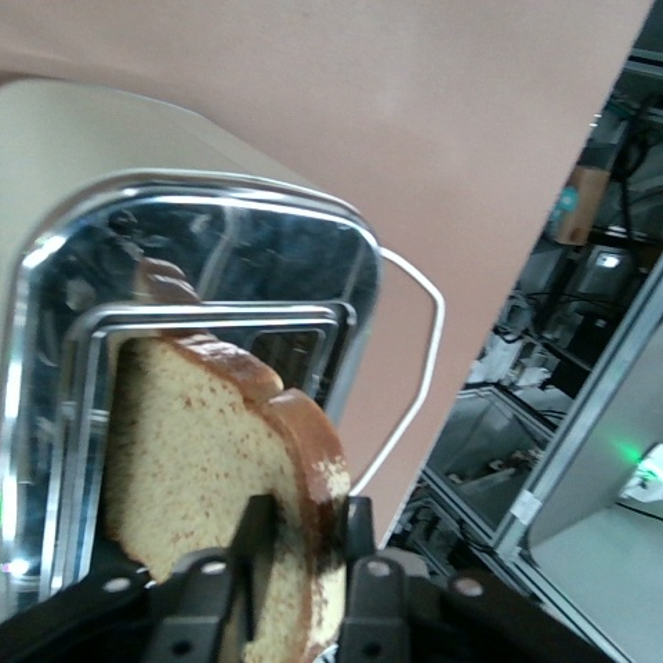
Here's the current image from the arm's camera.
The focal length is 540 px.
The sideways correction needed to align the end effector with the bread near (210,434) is 3.3 cm to the left.
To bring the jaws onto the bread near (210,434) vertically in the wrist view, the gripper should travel 2.6 cm up.
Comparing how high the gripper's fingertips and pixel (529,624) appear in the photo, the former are higher.
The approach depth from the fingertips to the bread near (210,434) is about 1.2 cm.
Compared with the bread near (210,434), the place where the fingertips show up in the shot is lower.
